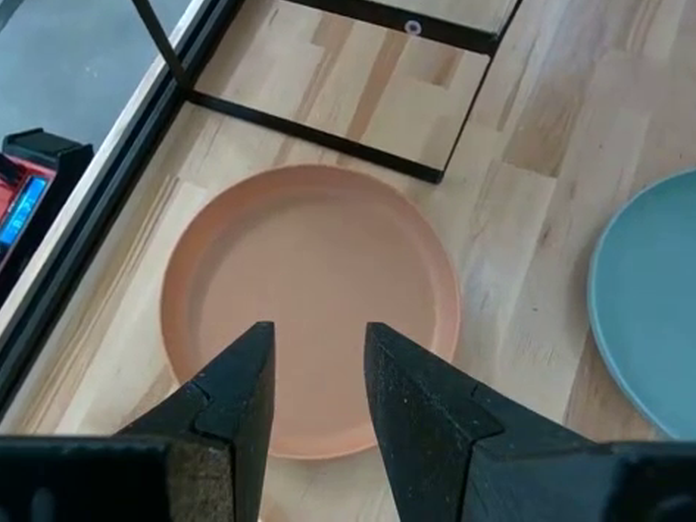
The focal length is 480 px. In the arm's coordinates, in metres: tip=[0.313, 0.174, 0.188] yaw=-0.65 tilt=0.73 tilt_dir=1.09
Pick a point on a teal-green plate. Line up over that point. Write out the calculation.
Teal-green plate: pixel (670, 263)
Spot straight below the gripper: (346, 405)
Gap right in the picture ≈ 0.205 m
Gap up in the picture ≈ 0.083 m
Picture right, in the arm's axes = (cos(yaw), sin(yaw)) = (cos(-0.65), sin(-0.65)) = (0.796, -0.605)
Picture up, in the arm's axes = (-sin(yaw), cos(yaw)) = (0.605, 0.796)
Move = gap right · picture right + gap up · picture up = 0.205 · (0.796, -0.605) + 0.083 · (0.605, 0.796) = (0.213, -0.058) m
Target = tip + move = (0.313, 0.174) + (0.213, -0.058) = (0.526, 0.116) m
Distance to move = √(0.213² + (-0.058)²) = 0.221 m
Lined up to begin with (within 0.02 m)? 0.221 ≥ 0.02, so no
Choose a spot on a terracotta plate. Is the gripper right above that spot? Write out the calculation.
Terracotta plate: pixel (311, 255)
Spot straight below the gripper: (346, 405)
Gap right in the picture ≈ -0.019 m
Gap up in the picture ≈ 0.098 m
Picture right, in the arm's axes = (cos(yaw), sin(yaw)) = (cos(-0.65), sin(-0.65)) = (0.796, -0.605)
Picture up, in the arm's axes = (-sin(yaw), cos(yaw)) = (0.605, 0.796)
Move = gap right · picture right + gap up · picture up = -0.019 · (0.796, -0.605) + 0.098 · (0.605, 0.796) = (0.044, 0.090) m
Target = tip + move = (0.313, 0.174) + (0.044, 0.090) = (0.357, 0.264) m
Distance to move = √(0.044² + 0.090²) = 0.100 m
Lined up (within 0.02 m)? 0.100 ≥ 0.02, so no
